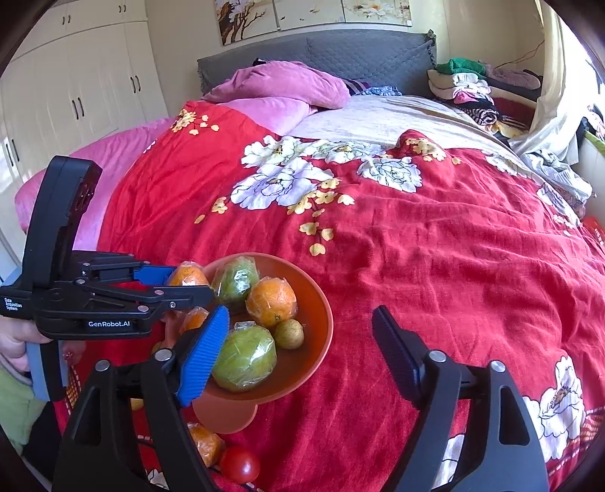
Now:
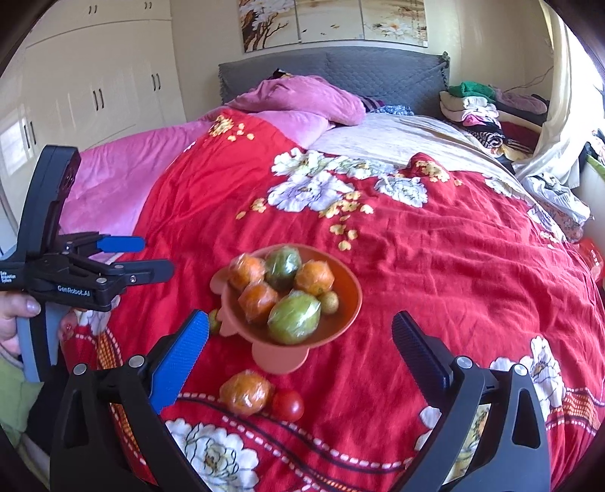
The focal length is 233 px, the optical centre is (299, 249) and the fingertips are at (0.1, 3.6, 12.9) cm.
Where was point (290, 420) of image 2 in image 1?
[242, 481]
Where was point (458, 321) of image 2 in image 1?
[468, 350]
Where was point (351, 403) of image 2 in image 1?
[316, 469]
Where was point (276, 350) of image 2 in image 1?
[219, 402]
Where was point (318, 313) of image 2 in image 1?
[273, 353]
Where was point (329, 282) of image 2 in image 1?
[287, 307]
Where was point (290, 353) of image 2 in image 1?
[236, 408]
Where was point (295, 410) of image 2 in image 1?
[246, 471]
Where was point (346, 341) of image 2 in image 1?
[311, 389]
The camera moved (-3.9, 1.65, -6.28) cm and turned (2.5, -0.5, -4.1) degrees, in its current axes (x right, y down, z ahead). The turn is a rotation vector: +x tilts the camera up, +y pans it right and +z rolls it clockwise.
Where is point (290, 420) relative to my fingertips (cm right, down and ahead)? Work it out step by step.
In image 1: (242, 481)
Lens distortion: too large to triangulate
Depth ≈ 14.3 cm
Right of the camera ≈ -0.7 cm
Down from the camera ≈ 13.1 cm
From the fingertips = (right, down, depth) − fingertips = (-0.7, 13.1, 14.3) − (0.1, 3.6, 12.9) = (-0.8, 9.5, 1.4) cm
If I closed now, would that point be between the fingertips? no
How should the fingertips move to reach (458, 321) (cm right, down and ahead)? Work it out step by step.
In image 1: (468, 350)
Lens distortion: too large to triangulate
Depth ≈ 17.9 cm
Right of the camera ≈ 15.4 cm
Down from the camera ≈ 7.0 cm
From the fingertips = (right, down, depth) − fingertips = (15.4, 7.0, 17.9) − (0.1, 3.6, 12.9) = (15.3, 3.4, 5.0) cm
If I closed now, would that point be between the fingertips? no
